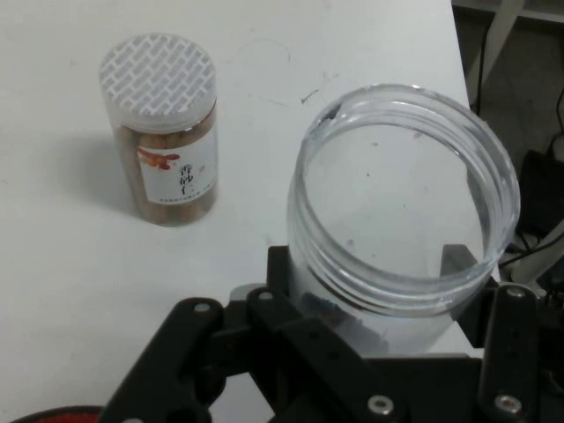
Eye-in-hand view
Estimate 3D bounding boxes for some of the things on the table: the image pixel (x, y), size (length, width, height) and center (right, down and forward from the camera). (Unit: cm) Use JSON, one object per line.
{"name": "spice jar with white lid", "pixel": [158, 90], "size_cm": [6.2, 5.9, 11.7], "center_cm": [-7.3, -4.4, 34.6]}

